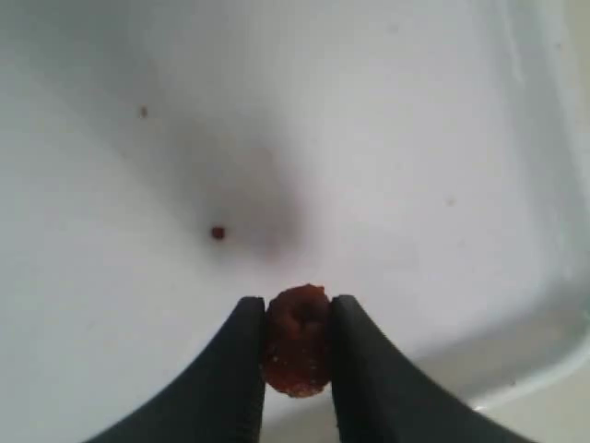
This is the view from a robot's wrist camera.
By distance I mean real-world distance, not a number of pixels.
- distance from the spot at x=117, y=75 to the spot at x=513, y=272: 5.3 inches.
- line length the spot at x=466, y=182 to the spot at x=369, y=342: 2.9 inches.
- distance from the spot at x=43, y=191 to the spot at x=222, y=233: 2.1 inches.
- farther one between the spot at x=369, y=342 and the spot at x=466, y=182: The spot at x=466, y=182.
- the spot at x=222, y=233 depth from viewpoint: 5.5 inches.
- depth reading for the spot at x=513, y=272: 5.9 inches.
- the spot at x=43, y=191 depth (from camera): 5.2 inches.
